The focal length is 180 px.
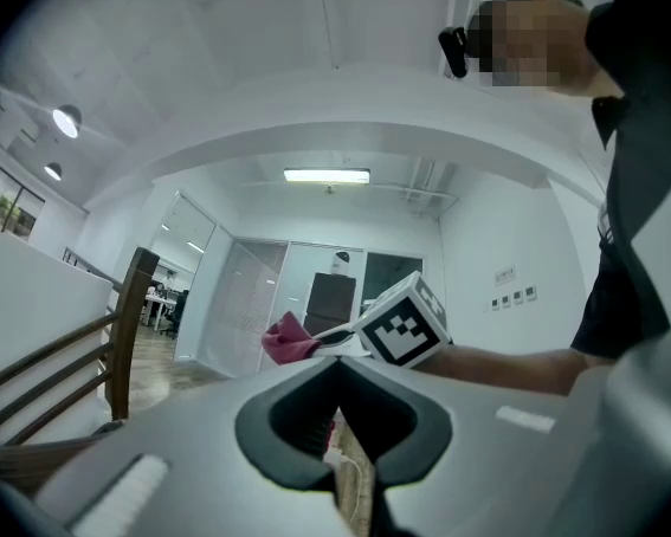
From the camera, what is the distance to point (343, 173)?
1.990 meters

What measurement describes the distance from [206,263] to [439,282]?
3.524 metres

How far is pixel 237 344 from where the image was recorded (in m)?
2.341

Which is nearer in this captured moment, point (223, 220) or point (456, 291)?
point (456, 291)

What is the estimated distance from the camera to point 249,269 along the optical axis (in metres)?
2.775

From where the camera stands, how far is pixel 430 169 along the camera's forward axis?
208.0 cm

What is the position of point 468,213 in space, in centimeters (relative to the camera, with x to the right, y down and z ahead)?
(152.8, -64.5, 174.9)

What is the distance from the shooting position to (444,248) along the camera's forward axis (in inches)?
92.68

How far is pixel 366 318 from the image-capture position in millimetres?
159

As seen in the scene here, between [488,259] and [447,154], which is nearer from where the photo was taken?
[447,154]

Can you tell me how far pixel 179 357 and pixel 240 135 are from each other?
292.2 cm

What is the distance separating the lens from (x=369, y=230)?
271.9 centimetres

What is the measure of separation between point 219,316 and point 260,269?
1.025 metres

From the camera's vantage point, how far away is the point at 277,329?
241mm

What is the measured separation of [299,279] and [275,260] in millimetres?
552

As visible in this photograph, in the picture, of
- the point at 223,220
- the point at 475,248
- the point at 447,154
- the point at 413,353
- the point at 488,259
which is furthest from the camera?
the point at 223,220

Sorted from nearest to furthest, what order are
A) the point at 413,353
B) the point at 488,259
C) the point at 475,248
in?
1. the point at 413,353
2. the point at 488,259
3. the point at 475,248

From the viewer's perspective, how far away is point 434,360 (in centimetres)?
16.9

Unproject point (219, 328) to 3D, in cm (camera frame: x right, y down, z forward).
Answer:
(-182.2, 93.3, 244.9)

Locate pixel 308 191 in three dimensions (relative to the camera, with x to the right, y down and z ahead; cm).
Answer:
(-49.1, -140.1, 307.2)

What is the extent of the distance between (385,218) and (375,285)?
1.106 meters

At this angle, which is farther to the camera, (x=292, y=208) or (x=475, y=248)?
(x=292, y=208)

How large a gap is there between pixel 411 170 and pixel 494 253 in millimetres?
1644
